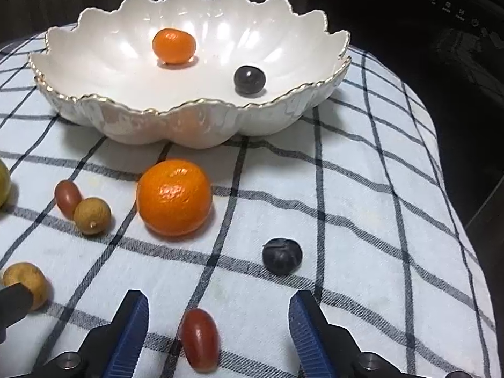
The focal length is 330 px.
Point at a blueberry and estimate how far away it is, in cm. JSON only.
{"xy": [282, 254], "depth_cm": 17.5}
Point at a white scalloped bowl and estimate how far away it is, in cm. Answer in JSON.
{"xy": [117, 118], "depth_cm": 18.5}
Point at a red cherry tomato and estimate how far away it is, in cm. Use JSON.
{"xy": [198, 339], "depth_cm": 14.1}
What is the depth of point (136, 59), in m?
0.338
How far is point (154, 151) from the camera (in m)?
0.249
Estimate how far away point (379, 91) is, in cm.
31.6
